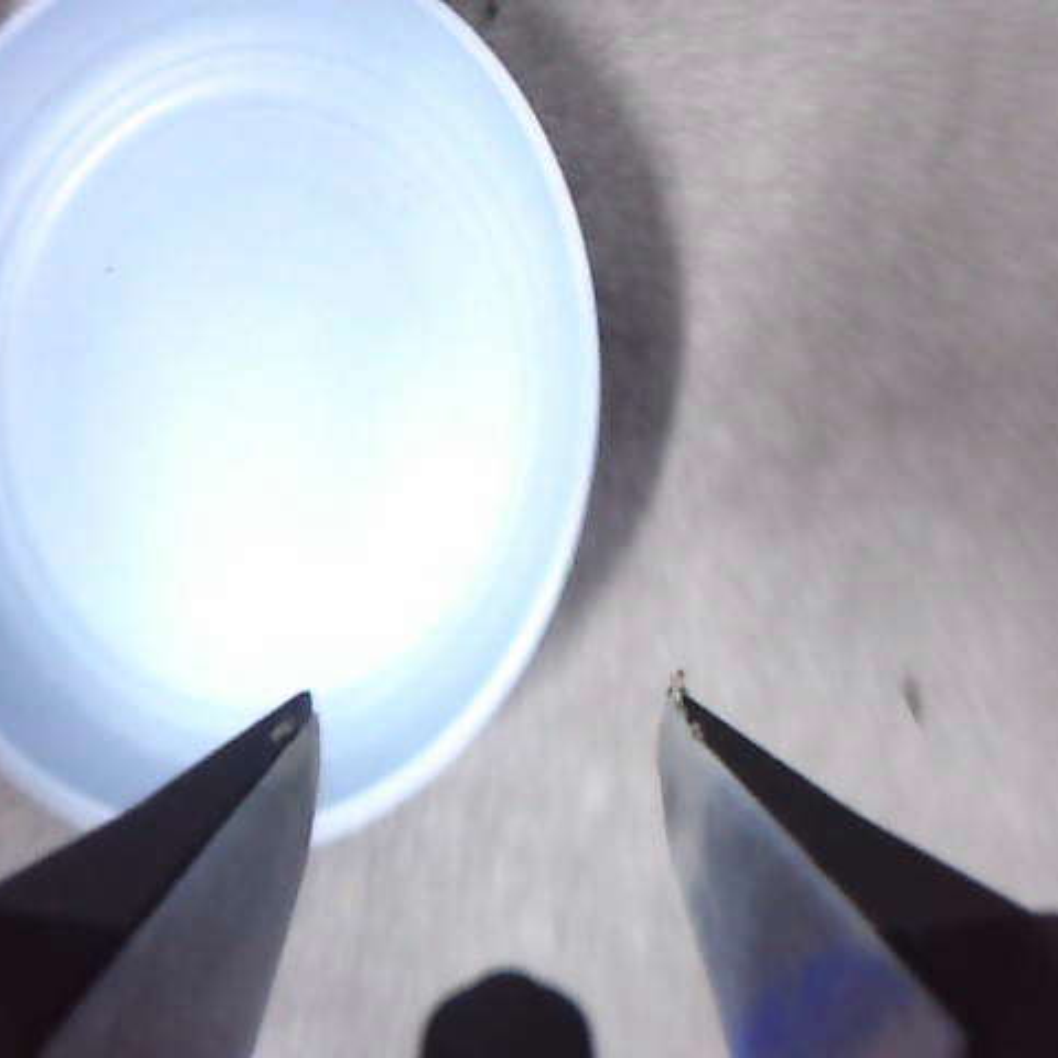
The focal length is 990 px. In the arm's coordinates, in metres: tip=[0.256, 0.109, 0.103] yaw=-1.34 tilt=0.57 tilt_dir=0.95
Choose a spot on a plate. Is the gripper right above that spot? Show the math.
Plate: at (232, 362)
Where the gripper would land: (665, 687)
Gap right in the picture: about -0.108 m
Gap up in the picture: about 0.076 m
Picture right, in the arm's axes = (cos(yaw), sin(yaw)) = (cos(-1.34), sin(-1.34)) = (0.229, -0.973)
Picture up, in the arm's axes = (-sin(yaw), cos(yaw)) = (0.973, 0.229)
Move = gap right * picture right + gap up * picture up = -0.108 * (0.229, -0.973) + 0.076 * (0.973, 0.229) = (0.049, 0.122) m
Target = tip + move = (0.256, 0.109) + (0.049, 0.122) = (0.305, 0.231) m
Length of the move = sqrt(0.049^2 + 0.122^2) = 0.131 m
Lined up (within 0.02 m)? 0.131 >= 0.02, so no
